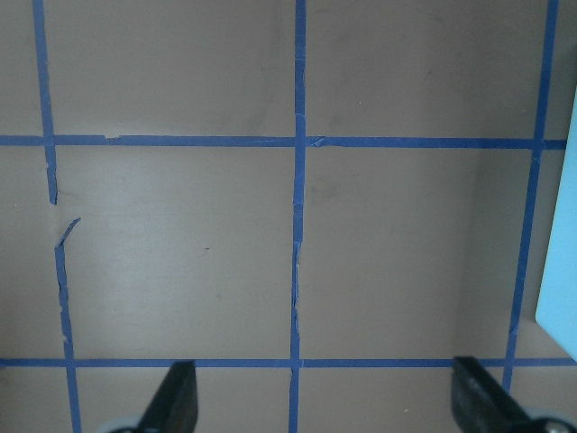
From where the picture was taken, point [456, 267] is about 17.4 inches away.
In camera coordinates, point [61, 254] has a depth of 17.0 inches.
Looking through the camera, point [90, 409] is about 18.4 inches away.
